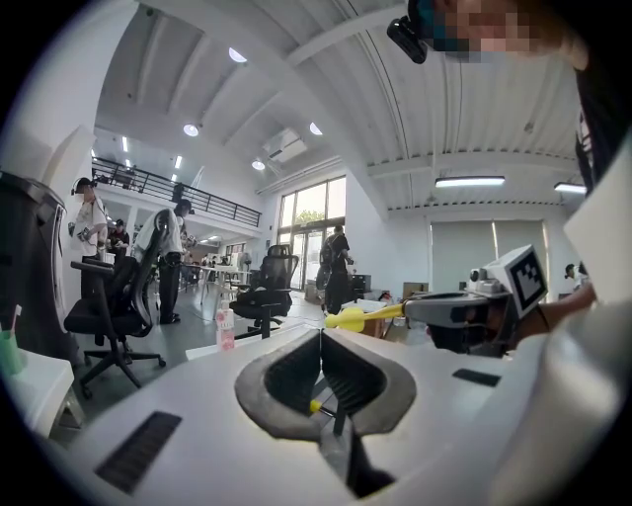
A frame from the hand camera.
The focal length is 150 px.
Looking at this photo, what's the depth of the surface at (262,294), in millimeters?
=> 1414 mm
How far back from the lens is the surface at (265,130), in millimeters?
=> 4127 mm
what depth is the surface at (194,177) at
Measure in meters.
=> 4.156 m
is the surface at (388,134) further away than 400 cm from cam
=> no
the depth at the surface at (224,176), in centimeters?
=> 500.4 cm
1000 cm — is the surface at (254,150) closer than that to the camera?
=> yes
